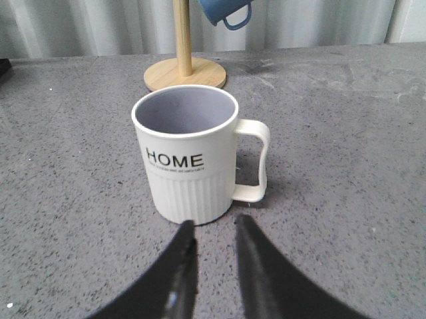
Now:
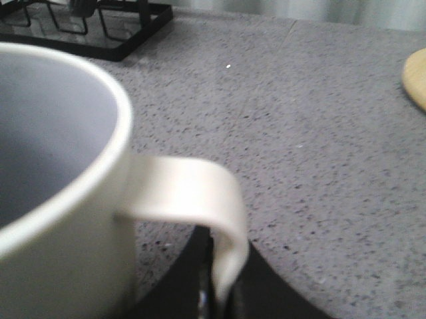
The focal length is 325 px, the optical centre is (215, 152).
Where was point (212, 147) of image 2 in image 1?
[38, 129]
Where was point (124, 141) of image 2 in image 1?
moved
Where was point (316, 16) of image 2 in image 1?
[112, 52]
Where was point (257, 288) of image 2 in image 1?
on the gripper
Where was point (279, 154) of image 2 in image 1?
[76, 124]
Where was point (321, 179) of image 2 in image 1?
[95, 129]
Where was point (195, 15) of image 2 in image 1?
[28, 63]
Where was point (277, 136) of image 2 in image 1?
[76, 117]
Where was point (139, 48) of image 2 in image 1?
out of view
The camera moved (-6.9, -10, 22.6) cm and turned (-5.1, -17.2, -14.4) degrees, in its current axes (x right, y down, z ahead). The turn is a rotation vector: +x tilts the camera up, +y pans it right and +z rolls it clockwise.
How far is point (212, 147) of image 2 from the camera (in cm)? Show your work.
Same point in image 1: (38, 129)
Lens distortion: small
Corrected for the turn = (38, 129) rotated by (5.1, 17.2, 14.4) degrees = (160, 75)
Parallax in y = 75 - 147 = -72 px
Pixels from centre = 75 - 152 = -77 px
Depth = (focal length × move down - pixels from centre × move ahead) / parallax = (325 × (-10) - (-77) × 22.6) / (-72) = (-3250 - (-1740.2)) / (-72) = -1509.8 / (-72) = 21.0 cm
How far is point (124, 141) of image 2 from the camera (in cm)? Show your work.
Same point in image 1: it moved, so can't triangulate
Depth ≈ 7.0 cm
